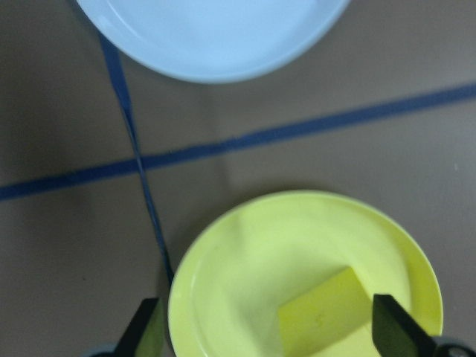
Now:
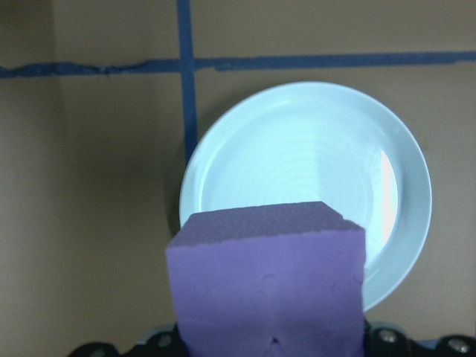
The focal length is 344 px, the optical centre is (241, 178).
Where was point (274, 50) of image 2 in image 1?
out of view
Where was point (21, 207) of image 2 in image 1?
out of view
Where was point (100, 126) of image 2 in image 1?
out of view
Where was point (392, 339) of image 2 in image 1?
on the gripper
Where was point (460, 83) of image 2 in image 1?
out of view
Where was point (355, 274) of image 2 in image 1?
moved
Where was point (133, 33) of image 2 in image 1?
out of view
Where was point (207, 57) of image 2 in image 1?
out of view
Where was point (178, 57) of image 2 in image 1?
out of view
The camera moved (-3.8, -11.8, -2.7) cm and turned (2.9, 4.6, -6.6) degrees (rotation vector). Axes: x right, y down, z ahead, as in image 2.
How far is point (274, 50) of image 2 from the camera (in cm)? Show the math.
Same point in image 1: out of view, so can't triangulate
Estimated depth ≈ 25.3 cm
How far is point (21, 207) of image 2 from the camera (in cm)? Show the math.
Same point in image 1: out of view, so can't triangulate
Estimated depth ≈ 25.8 cm
